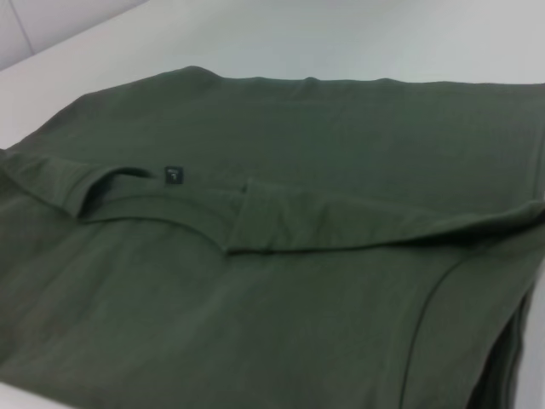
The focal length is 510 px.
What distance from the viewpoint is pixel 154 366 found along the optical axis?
28.2 cm

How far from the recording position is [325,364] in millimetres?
272

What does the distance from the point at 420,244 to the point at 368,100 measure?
239mm

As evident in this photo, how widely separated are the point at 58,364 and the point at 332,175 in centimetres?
24.1

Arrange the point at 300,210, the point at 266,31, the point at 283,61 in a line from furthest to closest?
the point at 266,31 > the point at 283,61 > the point at 300,210

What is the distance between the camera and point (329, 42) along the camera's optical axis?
70.9 centimetres

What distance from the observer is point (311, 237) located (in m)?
0.353

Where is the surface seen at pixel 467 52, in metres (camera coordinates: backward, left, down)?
(-0.594, -0.216, -0.175)

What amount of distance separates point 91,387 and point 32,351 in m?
0.057

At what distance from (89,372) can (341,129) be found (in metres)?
0.307

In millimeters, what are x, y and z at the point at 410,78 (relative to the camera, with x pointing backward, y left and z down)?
(-559, -144, -137)

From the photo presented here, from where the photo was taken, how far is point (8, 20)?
0.887 metres

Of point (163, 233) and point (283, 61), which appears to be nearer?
point (163, 233)

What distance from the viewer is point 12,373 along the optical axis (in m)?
0.295

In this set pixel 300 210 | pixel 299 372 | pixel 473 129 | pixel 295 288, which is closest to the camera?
pixel 299 372

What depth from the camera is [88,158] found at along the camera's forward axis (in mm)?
527

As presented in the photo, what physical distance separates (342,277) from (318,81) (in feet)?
1.101

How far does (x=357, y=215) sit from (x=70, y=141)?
364 mm

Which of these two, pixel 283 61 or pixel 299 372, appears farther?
pixel 283 61

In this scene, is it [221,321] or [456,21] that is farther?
[456,21]

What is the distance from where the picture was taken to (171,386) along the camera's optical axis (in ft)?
0.890

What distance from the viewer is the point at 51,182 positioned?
1.536 feet

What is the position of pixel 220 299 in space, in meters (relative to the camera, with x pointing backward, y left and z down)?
(-0.318, 0.035, 0.058)
